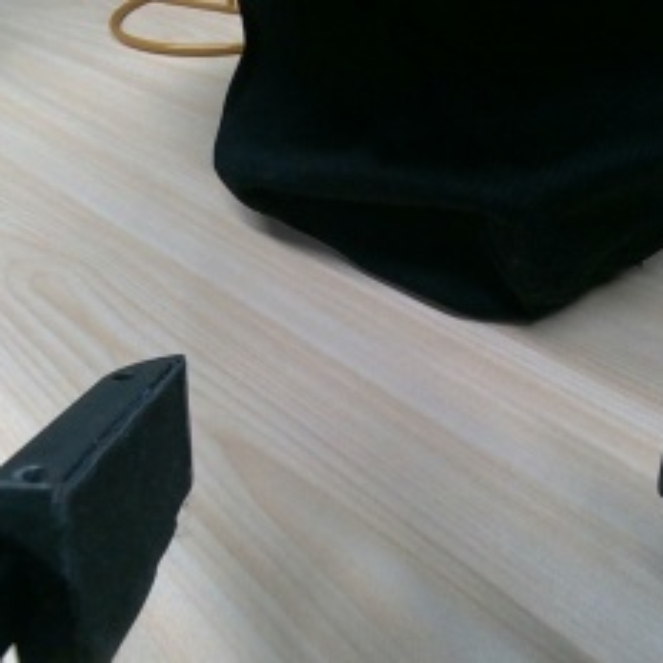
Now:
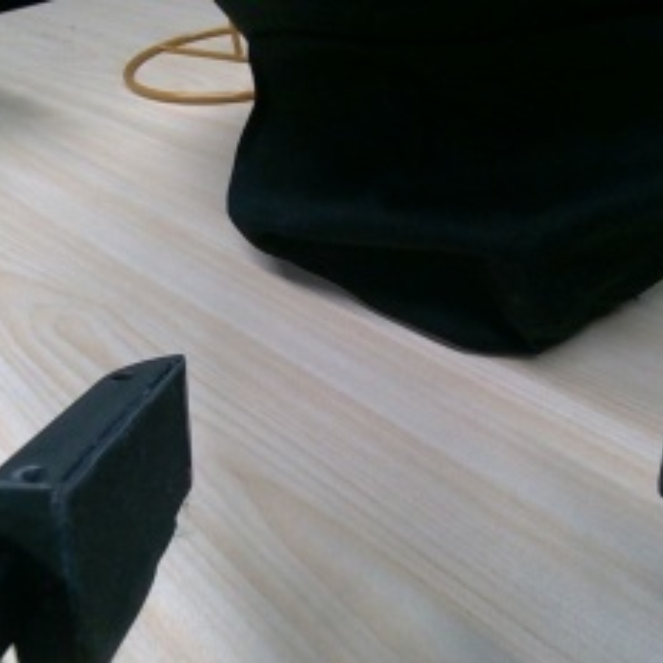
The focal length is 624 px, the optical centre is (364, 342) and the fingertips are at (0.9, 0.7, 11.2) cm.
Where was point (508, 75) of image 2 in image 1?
[514, 17]
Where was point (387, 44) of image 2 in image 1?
out of view
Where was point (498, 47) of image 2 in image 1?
out of view
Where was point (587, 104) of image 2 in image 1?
[598, 50]
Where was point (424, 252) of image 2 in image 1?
[418, 210]
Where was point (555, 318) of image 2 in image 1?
[555, 283]
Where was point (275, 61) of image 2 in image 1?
[266, 5]
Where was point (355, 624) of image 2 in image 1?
[338, 596]
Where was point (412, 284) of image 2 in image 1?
[406, 244]
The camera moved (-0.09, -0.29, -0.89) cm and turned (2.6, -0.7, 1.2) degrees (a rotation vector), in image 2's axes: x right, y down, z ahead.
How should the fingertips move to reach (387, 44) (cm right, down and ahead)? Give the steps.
Same point in image 1: out of view, so can't triangulate
Depth ~ 15.6 cm
Right of the camera = (x - centre x) * depth / focal length = (387 - 364) * 15.6 / 624 = 0.6 cm
Down from the camera = (y - centre y) * depth / focal length = (44 - 342) * 15.6 / 624 = -7.5 cm
Offset = (right, down, depth) - fingertips = (0.6, -7.5, 15.6) - (0.9, 0.7, 11.2) = (-0.3, -8.2, 4.4) cm
Between the fingers? no
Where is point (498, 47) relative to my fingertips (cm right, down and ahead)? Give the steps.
Same point in image 1: out of view, so can't triangulate
Depth ~ 14.5 cm
Right of the camera = (x - centre x) * depth / focal length = (498 - 364) * 14.5 / 624 = 3.1 cm
Down from the camera = (y - centre y) * depth / focal length = (47 - 342) * 14.5 / 624 = -6.9 cm
Offset = (right, down, depth) - fingertips = (3.1, -6.9, 14.5) - (0.9, 0.7, 11.2) = (2.2, -7.6, 3.3) cm
Between the fingers? no
